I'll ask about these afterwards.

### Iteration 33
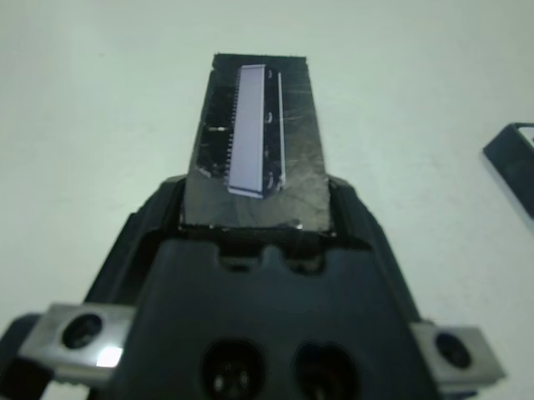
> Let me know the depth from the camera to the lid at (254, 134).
0.098 meters
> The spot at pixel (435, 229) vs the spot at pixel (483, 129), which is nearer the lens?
The spot at pixel (435, 229)
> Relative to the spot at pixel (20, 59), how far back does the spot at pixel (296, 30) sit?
0.042 meters

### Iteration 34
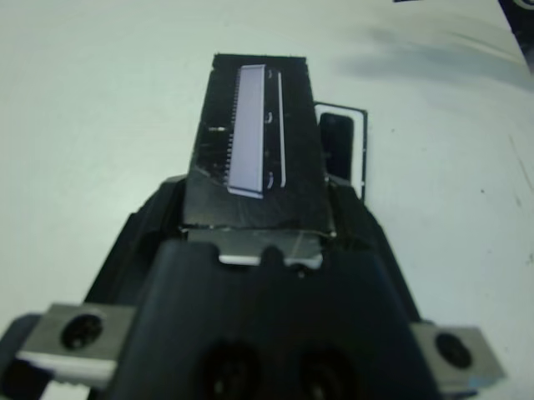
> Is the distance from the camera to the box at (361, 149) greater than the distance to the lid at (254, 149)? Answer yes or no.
Yes
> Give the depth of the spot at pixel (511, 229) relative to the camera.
0.190 meters
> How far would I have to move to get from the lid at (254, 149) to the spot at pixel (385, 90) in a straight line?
0.232 meters

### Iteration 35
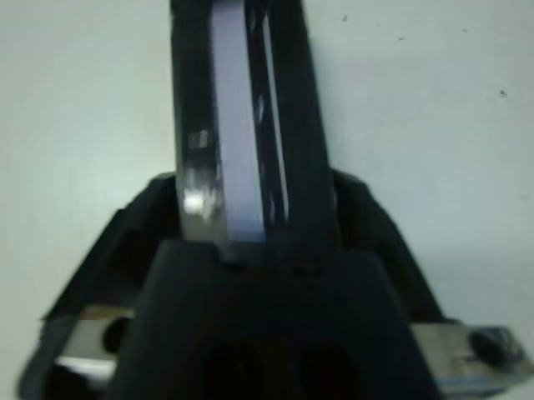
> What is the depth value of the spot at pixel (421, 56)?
0.115 meters
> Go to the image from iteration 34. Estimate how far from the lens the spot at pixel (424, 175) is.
0.210 meters
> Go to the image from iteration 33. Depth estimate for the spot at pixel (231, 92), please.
0.112 meters
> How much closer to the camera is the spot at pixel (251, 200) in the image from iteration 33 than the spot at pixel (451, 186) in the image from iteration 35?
0.026 meters
